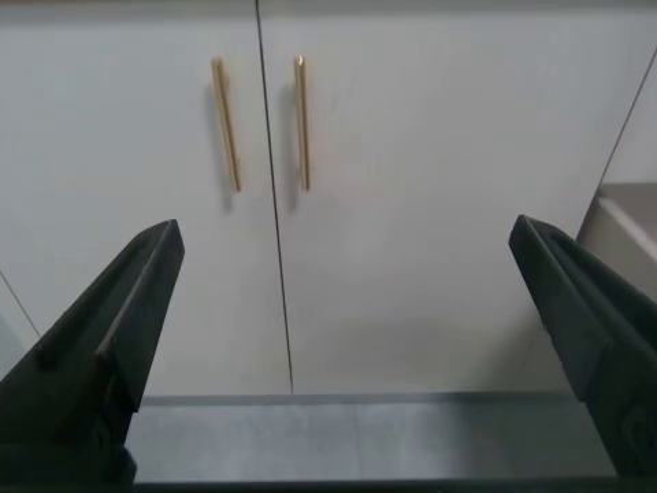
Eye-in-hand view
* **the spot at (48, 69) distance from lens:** 42.8 centimeters
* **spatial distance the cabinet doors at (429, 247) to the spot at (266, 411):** 49.4 centimeters
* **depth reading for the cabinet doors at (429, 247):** 59.5 centimeters
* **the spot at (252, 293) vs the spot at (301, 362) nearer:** the spot at (252, 293)
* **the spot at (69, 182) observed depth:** 50.7 centimeters
